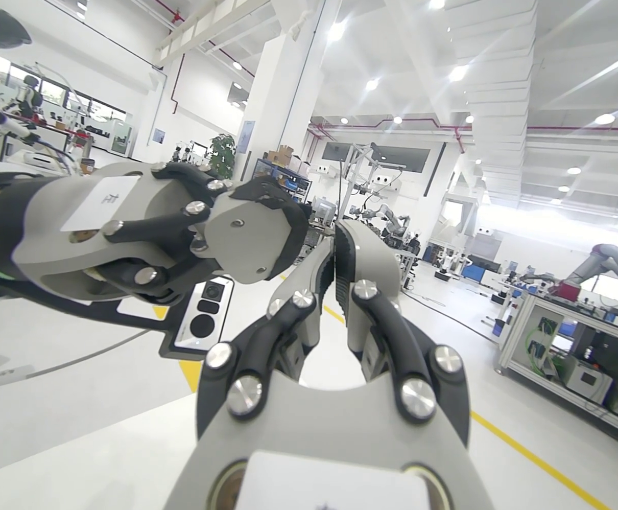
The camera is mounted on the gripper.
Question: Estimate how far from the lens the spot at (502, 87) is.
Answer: 342.3 centimeters.

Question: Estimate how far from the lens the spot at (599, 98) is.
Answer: 321.2 centimeters.

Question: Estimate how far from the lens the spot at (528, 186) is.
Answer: 576.6 centimeters.

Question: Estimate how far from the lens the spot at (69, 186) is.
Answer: 12.8 centimeters.

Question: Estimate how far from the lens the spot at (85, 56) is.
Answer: 556.3 centimeters.

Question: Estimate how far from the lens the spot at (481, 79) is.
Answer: 350.2 centimeters.

